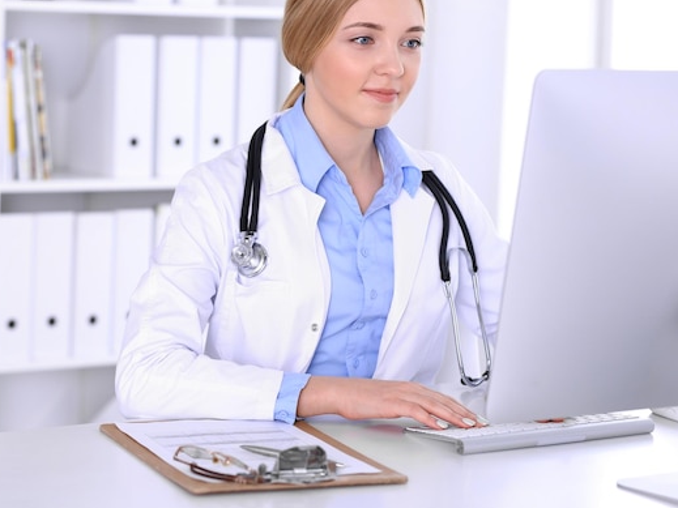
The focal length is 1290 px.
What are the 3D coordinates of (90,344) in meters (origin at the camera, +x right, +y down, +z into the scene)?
(-0.60, 0.22, 3.10)

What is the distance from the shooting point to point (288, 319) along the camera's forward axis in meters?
1.95

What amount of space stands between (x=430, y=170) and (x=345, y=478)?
0.81 m

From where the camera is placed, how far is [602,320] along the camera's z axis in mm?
1428

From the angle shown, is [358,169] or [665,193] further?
[358,169]

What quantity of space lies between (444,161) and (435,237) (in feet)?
0.73

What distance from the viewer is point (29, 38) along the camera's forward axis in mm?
3140

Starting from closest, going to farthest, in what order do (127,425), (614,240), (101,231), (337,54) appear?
(614,240), (127,425), (337,54), (101,231)

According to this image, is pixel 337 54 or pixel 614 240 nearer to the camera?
pixel 614 240

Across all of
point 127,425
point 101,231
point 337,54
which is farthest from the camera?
point 101,231

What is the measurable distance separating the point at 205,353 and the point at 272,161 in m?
0.32

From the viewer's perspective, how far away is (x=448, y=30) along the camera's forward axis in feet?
11.1

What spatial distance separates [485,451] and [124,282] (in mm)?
1638

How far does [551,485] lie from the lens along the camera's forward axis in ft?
4.92

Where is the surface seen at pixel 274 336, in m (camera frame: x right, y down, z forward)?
(-0.10, 0.13, 1.97)

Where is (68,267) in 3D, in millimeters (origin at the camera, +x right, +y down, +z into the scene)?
(-636, 31, 3035)

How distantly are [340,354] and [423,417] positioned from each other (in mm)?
379

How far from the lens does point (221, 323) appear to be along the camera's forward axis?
76.9 inches

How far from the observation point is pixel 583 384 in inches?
57.0

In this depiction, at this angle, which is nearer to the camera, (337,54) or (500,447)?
(500,447)

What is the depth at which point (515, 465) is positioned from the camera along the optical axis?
5.13 ft

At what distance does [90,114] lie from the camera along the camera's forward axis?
3125 millimetres

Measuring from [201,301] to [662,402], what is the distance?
702 mm
